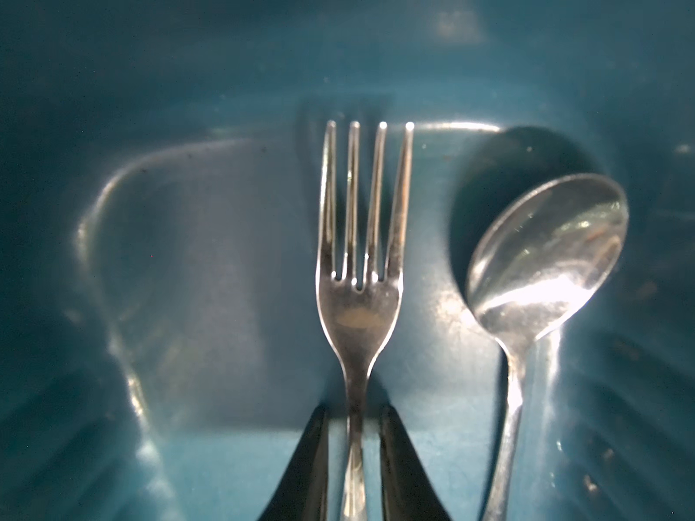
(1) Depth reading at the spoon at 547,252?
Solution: Somewhere near 6.8 cm.
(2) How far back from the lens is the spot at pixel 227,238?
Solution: The spot at pixel 227,238 sits about 7.6 cm away.
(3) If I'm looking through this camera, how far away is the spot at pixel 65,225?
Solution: Somewhere near 7.2 cm.
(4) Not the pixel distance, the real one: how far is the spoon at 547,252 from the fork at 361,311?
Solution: Around 4.8 cm.
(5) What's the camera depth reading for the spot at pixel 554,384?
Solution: Somewhere near 8.8 cm.
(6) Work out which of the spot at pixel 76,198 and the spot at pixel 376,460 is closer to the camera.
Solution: The spot at pixel 76,198, it seems.
